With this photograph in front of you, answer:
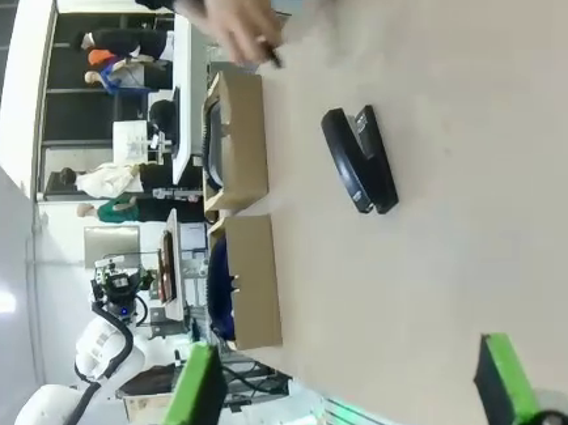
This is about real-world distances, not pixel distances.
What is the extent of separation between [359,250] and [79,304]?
20.246 ft

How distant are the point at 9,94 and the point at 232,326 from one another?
18.089 ft

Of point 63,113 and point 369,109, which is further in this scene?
point 63,113

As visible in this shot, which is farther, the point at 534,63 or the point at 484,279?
the point at 484,279

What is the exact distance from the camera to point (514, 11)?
0.30 meters

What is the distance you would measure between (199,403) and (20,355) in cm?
561.5

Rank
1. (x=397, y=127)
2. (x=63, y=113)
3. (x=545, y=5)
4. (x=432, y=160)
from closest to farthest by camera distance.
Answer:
(x=545, y=5), (x=432, y=160), (x=397, y=127), (x=63, y=113)

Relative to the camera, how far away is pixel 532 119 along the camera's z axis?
294 millimetres

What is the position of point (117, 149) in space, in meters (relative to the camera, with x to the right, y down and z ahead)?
(-1.957, -0.735, 5.260)

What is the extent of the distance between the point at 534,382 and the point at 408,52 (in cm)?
32.2

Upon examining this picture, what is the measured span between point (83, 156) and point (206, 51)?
471.2 cm

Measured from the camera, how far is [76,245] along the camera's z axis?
19.767ft

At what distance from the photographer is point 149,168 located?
4.44m

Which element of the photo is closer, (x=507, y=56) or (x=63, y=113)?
(x=507, y=56)

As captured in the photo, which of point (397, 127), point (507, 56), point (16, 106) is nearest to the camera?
point (507, 56)

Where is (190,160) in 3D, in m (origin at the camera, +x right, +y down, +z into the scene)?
(-0.426, -0.237, 2.105)

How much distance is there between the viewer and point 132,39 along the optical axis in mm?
4627

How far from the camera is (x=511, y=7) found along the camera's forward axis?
302mm

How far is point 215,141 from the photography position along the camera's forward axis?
0.97m

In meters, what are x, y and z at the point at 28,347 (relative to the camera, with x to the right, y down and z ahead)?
(-3.129, 1.593, 4.986)

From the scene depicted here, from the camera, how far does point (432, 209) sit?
16.20 inches

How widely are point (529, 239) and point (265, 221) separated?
0.59 m

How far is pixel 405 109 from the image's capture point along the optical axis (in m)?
0.45
